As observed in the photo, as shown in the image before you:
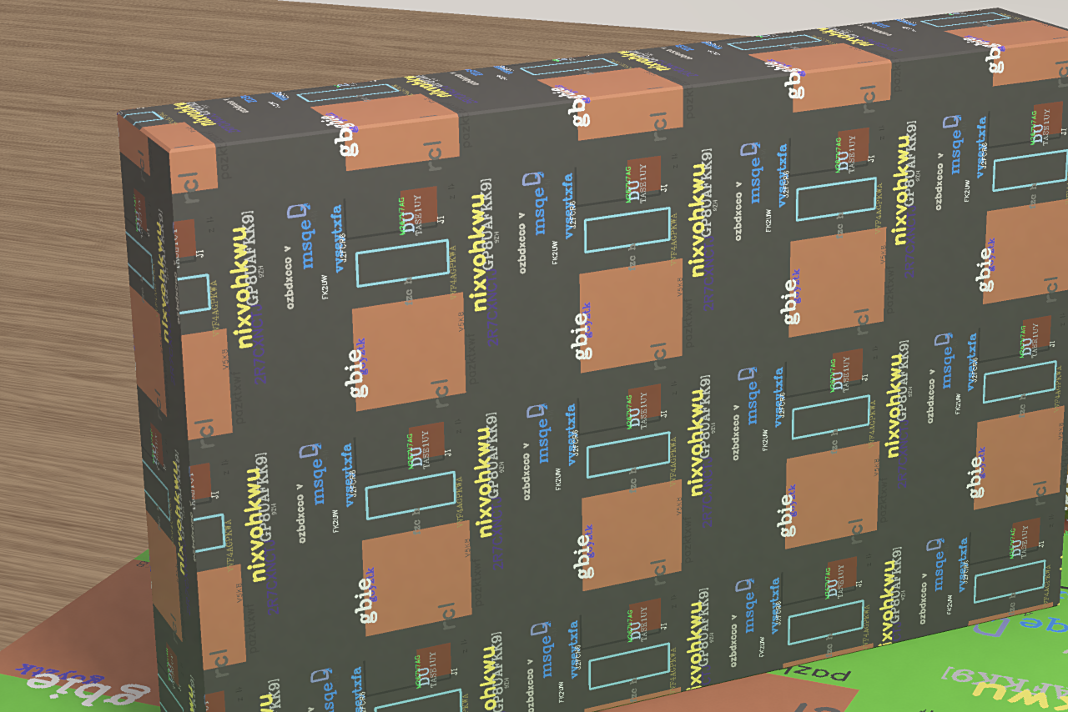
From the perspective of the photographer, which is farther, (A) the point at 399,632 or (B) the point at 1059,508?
(B) the point at 1059,508

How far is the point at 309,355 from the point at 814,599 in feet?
0.66

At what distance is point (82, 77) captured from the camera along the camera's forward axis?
5.40 m

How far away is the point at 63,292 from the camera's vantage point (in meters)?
3.97

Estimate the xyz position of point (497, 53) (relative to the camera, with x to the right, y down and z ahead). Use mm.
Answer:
(-80, -668, 5554)

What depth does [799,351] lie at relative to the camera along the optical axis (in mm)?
788

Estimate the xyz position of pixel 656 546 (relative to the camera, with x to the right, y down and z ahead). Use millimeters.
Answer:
(38, 60, 788)

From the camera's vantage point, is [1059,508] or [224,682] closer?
[224,682]

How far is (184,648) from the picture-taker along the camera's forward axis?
75.0cm

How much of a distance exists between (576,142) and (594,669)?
0.562ft

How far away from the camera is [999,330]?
81.9cm

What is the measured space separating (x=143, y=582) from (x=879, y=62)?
32.5cm

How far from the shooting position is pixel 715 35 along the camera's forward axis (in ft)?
18.69

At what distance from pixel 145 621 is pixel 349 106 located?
230 mm

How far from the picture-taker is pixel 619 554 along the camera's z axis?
78.3 centimetres

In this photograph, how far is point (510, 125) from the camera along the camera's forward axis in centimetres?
72.3

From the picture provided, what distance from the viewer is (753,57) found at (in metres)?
0.78

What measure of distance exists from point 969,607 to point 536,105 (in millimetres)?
248

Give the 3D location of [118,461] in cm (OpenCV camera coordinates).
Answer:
(-54.2, 13.8, 328.3)

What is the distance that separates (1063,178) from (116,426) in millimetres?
2699
